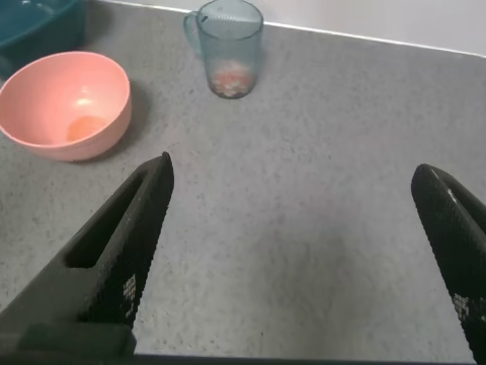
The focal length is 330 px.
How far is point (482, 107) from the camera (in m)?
0.508
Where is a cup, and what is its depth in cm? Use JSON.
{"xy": [223, 26], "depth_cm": 47.7}
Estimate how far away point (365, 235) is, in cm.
39.2
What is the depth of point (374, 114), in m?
0.487
